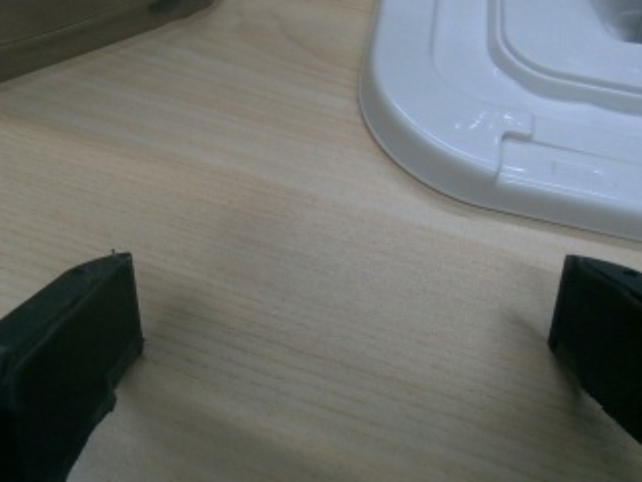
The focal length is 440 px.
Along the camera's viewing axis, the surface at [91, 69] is 5.3 inches out.
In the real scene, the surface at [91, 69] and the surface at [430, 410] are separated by 5.4 inches, point to point.
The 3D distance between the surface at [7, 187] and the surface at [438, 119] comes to 4.5 inches.
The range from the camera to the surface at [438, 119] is 4.4 inches.
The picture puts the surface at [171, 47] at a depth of 5.5 inches.
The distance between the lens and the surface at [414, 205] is 4.5 inches.
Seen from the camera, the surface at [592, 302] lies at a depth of 2.9 inches.
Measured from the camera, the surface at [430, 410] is 3.6 inches away.
